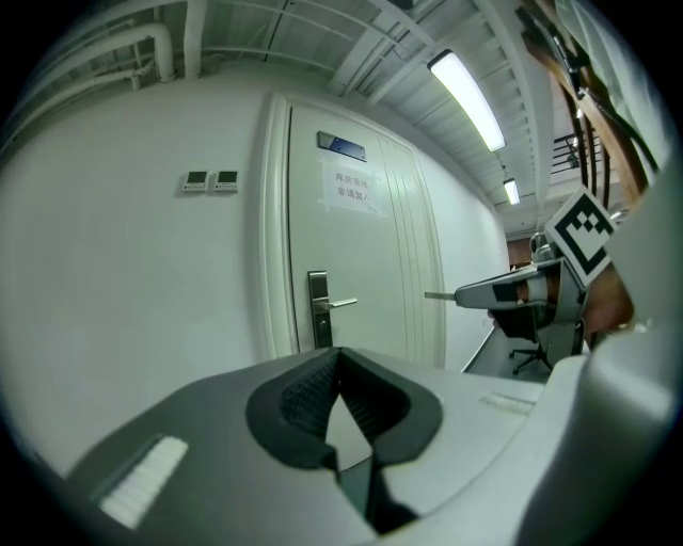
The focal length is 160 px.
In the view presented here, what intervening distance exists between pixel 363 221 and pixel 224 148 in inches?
25.26

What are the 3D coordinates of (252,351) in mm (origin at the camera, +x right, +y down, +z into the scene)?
(-280, 249, 441)

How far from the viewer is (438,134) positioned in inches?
50.96

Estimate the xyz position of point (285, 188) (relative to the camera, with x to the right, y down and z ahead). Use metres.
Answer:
(-0.209, -0.317, 0.545)

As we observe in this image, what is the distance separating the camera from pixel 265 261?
1.555 ft

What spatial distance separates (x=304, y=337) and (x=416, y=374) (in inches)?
20.71

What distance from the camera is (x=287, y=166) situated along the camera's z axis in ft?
1.81

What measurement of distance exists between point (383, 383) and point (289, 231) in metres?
0.55

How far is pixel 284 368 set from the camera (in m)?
0.07

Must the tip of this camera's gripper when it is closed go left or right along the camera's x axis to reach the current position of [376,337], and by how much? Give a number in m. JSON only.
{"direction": "right", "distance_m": 0.149}

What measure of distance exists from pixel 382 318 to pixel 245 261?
1.973 ft

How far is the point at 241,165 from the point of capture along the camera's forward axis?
0.46 meters

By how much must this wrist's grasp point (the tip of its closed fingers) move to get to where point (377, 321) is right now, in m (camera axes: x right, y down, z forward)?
(0.153, 0.167, 0.586)

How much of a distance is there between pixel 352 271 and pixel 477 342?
186.5 centimetres

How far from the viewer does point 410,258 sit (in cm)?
84.5

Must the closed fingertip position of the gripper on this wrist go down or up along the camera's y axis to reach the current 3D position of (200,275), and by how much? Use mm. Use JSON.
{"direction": "up", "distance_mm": 44}

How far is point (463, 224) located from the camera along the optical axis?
140.0 centimetres

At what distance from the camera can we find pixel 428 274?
920 millimetres

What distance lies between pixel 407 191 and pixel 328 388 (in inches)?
42.74

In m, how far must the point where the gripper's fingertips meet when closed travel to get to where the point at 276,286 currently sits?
0.44

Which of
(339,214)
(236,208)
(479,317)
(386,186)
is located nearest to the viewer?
(236,208)

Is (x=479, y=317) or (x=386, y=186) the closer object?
(x=386, y=186)

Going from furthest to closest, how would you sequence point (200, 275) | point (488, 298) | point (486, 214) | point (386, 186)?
point (486, 214) → point (386, 186) → point (200, 275) → point (488, 298)

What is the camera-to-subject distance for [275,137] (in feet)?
1.71

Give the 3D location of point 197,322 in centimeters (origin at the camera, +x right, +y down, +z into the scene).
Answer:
(-42.5, 14.9, 37.4)

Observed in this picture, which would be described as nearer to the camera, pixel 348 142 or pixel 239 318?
pixel 239 318

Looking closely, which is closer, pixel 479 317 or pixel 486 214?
pixel 479 317
